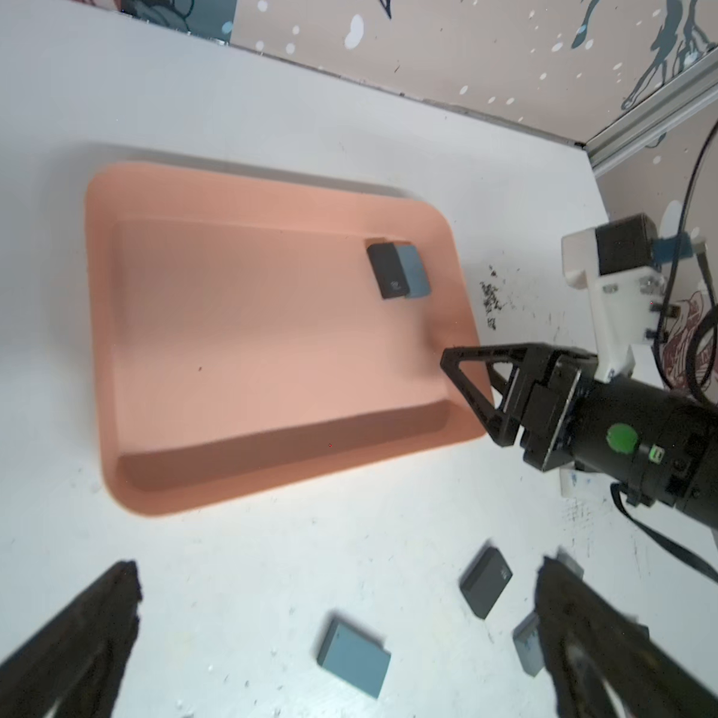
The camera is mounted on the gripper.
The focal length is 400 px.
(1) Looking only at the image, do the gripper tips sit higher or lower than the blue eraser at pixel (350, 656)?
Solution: Higher.
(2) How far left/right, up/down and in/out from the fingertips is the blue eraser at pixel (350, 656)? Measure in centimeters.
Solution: right by 1.0, down by 18.4 and forward by 8.1
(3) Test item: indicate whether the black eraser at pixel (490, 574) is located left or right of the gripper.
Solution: right
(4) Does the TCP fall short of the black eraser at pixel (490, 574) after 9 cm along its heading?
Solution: Yes.
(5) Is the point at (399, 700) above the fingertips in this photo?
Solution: No.
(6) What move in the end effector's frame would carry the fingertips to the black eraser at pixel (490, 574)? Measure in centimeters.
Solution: right by 12.2, down by 20.0 and forward by 14.5
